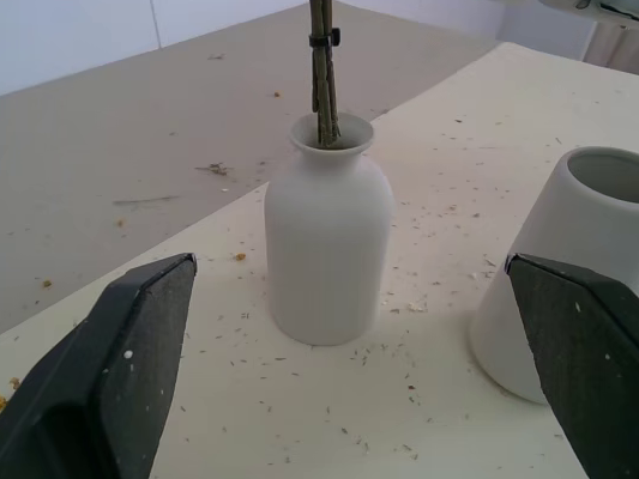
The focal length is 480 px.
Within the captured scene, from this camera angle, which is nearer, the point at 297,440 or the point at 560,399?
the point at 560,399

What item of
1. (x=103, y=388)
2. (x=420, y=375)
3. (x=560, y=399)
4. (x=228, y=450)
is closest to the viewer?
(x=103, y=388)

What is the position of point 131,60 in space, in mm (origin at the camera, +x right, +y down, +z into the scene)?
(-273, -261, 672)

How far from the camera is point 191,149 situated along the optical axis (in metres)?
0.48

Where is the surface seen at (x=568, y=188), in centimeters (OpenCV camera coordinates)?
(11.3, -2.3, 21.6)

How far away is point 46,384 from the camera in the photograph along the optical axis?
2.36 inches

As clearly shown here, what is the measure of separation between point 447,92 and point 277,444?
49.7 cm

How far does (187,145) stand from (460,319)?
0.32 metres

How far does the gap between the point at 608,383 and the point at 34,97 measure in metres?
0.67

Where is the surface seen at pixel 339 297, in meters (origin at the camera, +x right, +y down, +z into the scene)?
(0.012, 0.034, 0.277)

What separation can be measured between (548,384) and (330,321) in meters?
0.20

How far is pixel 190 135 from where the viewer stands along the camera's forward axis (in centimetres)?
50.3

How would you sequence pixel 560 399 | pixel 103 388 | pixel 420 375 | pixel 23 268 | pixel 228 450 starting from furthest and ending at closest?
1. pixel 23 268
2. pixel 420 375
3. pixel 228 450
4. pixel 560 399
5. pixel 103 388

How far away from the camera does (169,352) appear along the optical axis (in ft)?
0.28

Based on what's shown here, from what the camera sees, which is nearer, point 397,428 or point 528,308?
point 528,308

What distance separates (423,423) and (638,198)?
161 millimetres

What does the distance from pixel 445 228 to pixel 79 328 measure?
359 mm

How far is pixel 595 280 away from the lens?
8.0 centimetres

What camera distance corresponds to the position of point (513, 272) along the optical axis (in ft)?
0.33

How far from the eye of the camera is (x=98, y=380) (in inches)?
2.38

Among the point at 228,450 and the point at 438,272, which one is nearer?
the point at 228,450

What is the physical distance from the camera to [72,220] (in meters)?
0.39

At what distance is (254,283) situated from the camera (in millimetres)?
343
